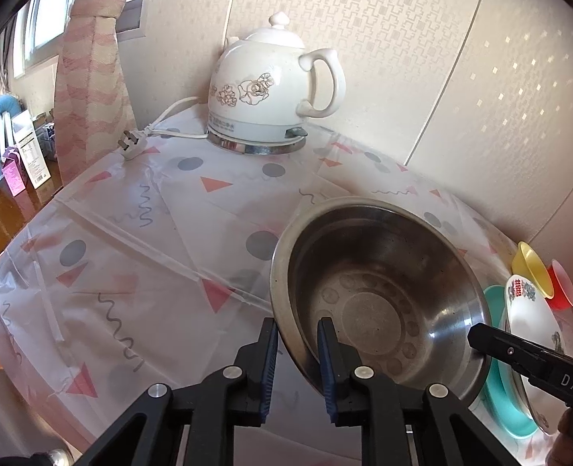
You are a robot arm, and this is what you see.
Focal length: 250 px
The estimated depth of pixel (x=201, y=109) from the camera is 397 mm.
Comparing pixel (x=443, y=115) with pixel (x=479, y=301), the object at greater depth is pixel (x=443, y=115).
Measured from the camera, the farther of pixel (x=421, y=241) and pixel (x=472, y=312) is pixel (x=421, y=241).
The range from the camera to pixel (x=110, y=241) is 179 mm.
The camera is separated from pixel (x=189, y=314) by 153 mm.
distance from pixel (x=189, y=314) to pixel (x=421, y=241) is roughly 194 mm
